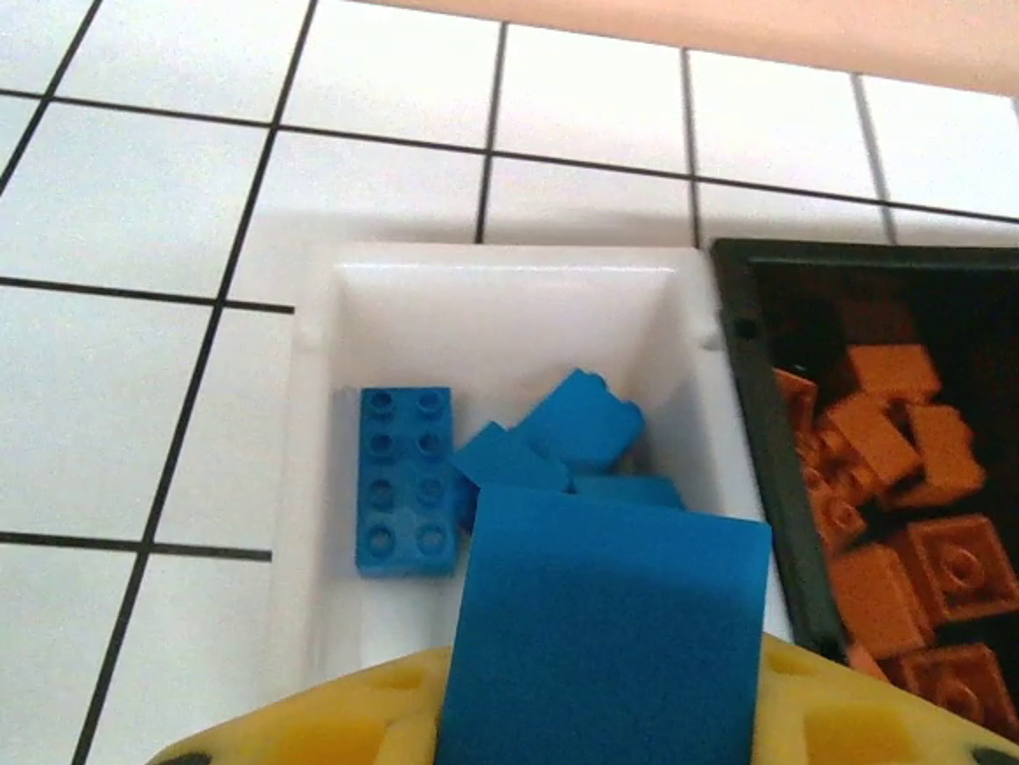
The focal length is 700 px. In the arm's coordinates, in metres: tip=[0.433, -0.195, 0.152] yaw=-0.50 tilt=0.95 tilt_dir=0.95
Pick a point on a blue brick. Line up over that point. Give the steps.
Blue brick: pixel (597, 650)
Spot straight below the gripper: (568, 677)
Error right in the picture ≈ -0.003 m
Error up in the picture ≈ -0.001 m
Picture right, in the arm's axes = (cos(yaw), sin(yaw)) = (cos(-0.50), sin(-0.50)) = (0.878, -0.479)
Picture up, in the arm's axes = (-sin(yaw), cos(yaw)) = (0.479, 0.878)
Move = error right · picture right + error up · picture up = -0.003 · (0.878, -0.479) + (-0.001) · (0.479, 0.878) = (-0.003, 0.001) m
New position = tip + move = (0.433, -0.195) + (-0.003, 0.001) = (0.430, -0.194) m
Length of the move = √((-0.003)² + 0.001²) = 0.003 m
Lined up to begin with (within 0.02 m)? 0.003 < 0.02, so yes
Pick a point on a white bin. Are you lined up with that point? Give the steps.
White bin: pixel (511, 264)
Spot straight below the gripper: (568, 677)
Error right in the picture ≈ -0.006 m
Error up in the picture ≈ 0.123 m
Picture right, in the arm's axes = (cos(yaw), sin(yaw)) = (cos(-0.50), sin(-0.50)) = (0.878, -0.479)
Picture up, in the arm's axes = (-sin(yaw), cos(yaw)) = (0.479, 0.878)
Move = error right · picture right + error up · picture up = -0.006 · (0.878, -0.479) + 0.123 · (0.479, 0.878) = (0.054, 0.111) m
New position = tip + move = (0.433, -0.195) + (0.054, 0.111) = (0.487, -0.084) m
Length of the move = √(0.054² + 0.111²) = 0.123 m
Lined up (within 0.02 m)? 0.123 ≥ 0.02, so no
